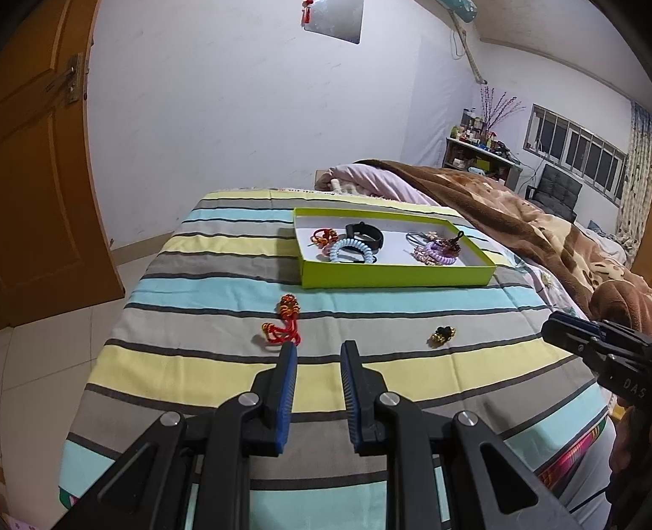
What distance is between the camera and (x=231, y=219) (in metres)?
0.395

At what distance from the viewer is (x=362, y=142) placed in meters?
1.603

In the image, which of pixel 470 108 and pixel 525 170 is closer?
pixel 525 170

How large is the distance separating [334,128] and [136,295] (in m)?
1.493

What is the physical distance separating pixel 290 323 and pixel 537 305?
0.378m

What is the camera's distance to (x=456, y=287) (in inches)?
12.46

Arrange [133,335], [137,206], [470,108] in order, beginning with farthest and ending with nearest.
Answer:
[470,108] → [137,206] → [133,335]

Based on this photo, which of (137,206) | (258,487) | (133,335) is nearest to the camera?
(258,487)

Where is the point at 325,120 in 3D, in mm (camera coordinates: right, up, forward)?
(2, 848, 1361)

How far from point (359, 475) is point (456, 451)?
10.8 centimetres

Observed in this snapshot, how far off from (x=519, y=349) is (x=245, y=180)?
1.355 meters

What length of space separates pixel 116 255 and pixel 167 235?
30.5cm

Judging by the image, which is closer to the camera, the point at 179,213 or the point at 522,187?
the point at 179,213

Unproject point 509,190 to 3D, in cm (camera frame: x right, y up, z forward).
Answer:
(132.3, 55.7, 148.1)

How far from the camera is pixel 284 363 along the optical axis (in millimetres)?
95

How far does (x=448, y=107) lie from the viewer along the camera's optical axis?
1.920m

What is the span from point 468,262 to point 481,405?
0.258m

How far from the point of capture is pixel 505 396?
17.9 cm

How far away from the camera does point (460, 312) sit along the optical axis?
27.6 centimetres

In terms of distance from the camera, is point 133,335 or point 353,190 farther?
point 353,190

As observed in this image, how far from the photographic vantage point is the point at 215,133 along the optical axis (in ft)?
3.474

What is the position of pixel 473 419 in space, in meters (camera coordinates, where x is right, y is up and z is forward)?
(0.046, -0.047, 0.061)

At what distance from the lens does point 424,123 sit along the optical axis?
6.084 ft
